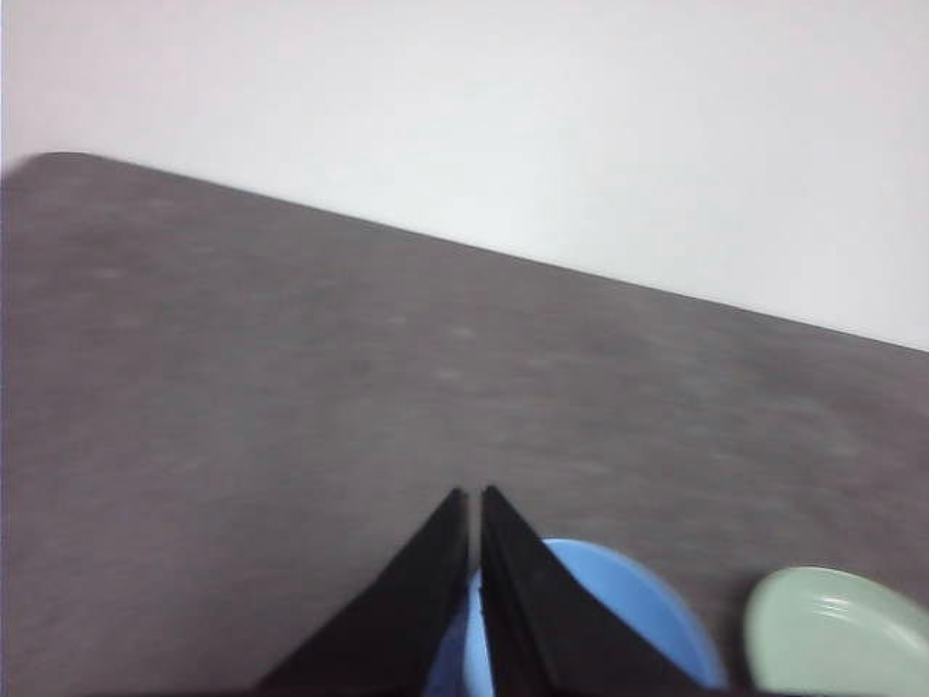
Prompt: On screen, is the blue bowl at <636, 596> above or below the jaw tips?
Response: below

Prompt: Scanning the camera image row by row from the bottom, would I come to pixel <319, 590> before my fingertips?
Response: yes

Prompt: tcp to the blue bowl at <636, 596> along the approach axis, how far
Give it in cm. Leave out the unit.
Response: 19.9

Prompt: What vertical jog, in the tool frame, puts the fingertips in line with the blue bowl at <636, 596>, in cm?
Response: 19.3 down

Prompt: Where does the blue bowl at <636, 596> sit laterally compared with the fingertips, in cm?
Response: 9.1 to the right

